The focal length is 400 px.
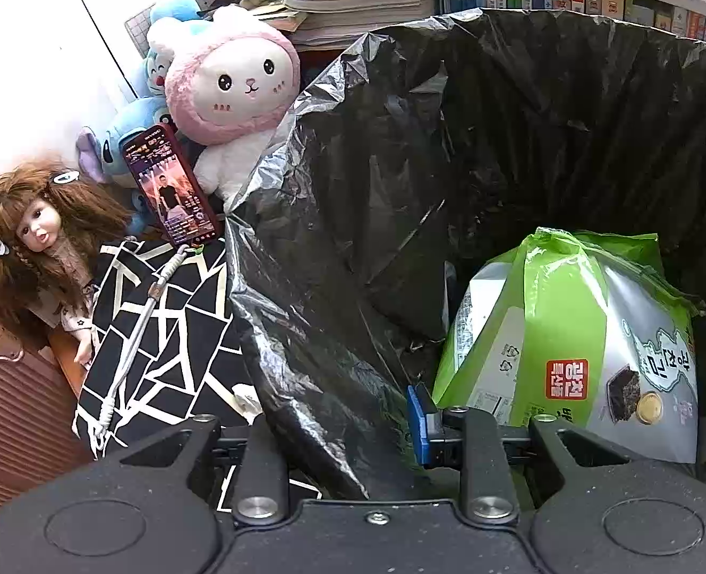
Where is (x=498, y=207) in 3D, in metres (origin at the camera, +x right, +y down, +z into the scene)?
(0.100, -0.056, 0.263)

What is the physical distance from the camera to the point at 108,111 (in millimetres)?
473

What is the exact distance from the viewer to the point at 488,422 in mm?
90

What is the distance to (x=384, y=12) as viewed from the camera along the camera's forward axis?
386 mm

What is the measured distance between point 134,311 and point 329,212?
0.373 meters

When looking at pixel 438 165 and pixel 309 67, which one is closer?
pixel 438 165

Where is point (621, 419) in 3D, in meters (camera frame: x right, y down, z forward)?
(0.114, 0.056, 0.137)

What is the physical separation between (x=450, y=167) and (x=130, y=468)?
0.767ft

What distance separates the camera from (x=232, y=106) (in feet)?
1.325

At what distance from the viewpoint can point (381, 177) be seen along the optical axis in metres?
0.204

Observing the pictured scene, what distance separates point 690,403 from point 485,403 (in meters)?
0.106

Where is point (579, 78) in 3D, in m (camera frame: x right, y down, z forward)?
(0.142, -0.136, 0.202)

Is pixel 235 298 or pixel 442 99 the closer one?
pixel 235 298

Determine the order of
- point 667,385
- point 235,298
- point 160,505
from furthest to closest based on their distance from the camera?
point 667,385, point 235,298, point 160,505

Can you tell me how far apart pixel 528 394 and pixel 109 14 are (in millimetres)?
709

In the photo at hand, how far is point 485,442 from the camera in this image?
0.080m

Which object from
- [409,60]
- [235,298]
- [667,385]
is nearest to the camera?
[235,298]

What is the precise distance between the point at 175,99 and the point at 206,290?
0.224 metres

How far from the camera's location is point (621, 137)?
0.206m

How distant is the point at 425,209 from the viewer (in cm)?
22.5

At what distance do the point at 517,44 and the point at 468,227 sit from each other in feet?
0.433

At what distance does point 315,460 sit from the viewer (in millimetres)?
84

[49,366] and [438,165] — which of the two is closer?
[438,165]
